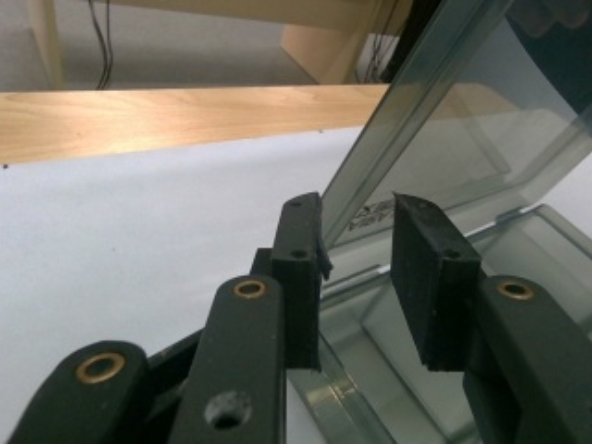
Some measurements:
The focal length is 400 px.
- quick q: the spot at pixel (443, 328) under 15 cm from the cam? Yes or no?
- Yes
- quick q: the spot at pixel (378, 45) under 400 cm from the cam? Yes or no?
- Yes
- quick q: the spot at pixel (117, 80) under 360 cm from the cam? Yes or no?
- Yes
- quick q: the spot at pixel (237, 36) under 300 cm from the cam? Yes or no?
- Yes
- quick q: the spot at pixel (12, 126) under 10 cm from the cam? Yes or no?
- No
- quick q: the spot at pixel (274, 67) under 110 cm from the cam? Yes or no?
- No
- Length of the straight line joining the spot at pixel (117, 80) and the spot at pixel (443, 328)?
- 175 cm
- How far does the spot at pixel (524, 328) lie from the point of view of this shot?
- 6 cm
